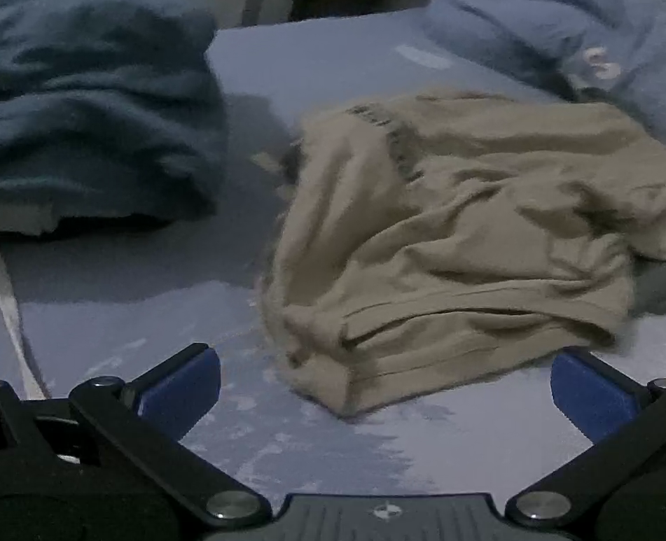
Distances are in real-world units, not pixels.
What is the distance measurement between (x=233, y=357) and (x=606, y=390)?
0.202 metres

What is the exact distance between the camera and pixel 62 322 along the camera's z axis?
256mm

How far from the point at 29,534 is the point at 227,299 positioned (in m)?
0.252

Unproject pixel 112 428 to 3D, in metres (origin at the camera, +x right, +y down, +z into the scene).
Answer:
(-0.038, 0.027, 0.080)

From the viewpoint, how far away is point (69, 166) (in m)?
0.286

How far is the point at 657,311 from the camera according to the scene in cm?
38.6

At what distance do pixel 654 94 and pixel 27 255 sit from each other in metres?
0.806

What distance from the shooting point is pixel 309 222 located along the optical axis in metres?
0.317

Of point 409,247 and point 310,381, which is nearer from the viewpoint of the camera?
point 310,381

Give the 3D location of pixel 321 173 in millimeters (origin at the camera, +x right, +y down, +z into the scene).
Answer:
(-8, -63, 335)

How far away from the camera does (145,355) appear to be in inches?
10.04

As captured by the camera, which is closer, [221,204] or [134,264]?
[134,264]

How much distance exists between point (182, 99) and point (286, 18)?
34.82 inches

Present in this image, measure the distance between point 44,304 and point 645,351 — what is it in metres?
0.404

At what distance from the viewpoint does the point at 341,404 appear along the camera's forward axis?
25.7cm

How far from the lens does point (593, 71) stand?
687 mm

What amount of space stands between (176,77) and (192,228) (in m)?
0.102

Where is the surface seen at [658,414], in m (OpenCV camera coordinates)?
(0.057, 0.027, 0.077)

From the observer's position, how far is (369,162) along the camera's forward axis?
0.345 metres

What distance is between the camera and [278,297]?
30.0 cm
